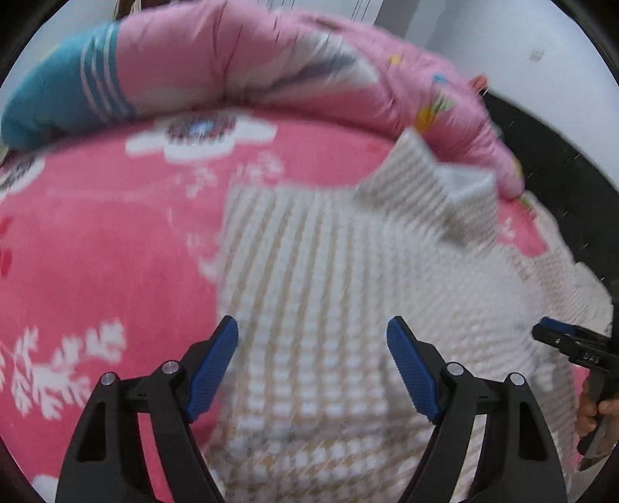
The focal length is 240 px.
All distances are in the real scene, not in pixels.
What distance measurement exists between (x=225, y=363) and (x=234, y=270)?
0.235 ft

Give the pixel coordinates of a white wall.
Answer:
(503, 47)

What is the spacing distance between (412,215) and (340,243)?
11.2 cm

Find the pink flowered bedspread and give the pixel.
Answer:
[97, 240]

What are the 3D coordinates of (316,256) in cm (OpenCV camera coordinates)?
(0.5, -0.3, 17.8)

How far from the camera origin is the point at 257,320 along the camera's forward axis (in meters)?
0.136

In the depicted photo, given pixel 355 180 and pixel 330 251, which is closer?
pixel 330 251

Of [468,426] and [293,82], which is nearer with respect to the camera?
[468,426]

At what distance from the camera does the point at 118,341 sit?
112mm

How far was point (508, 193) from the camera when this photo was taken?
20.04 inches

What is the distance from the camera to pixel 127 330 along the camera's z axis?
0.119 metres

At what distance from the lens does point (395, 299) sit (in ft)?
0.557

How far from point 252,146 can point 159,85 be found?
237 millimetres

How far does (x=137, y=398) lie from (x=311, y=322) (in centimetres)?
10.6

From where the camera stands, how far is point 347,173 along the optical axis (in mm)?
326

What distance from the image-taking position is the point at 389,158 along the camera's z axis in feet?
0.808

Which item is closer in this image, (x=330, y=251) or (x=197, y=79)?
(x=330, y=251)

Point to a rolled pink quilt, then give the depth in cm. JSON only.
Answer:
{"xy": [271, 74], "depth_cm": 34.8}

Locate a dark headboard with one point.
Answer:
(561,186)

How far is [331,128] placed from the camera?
44.0 centimetres

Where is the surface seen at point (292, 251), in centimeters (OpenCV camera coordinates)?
(-1.2, -0.6, 17.5)
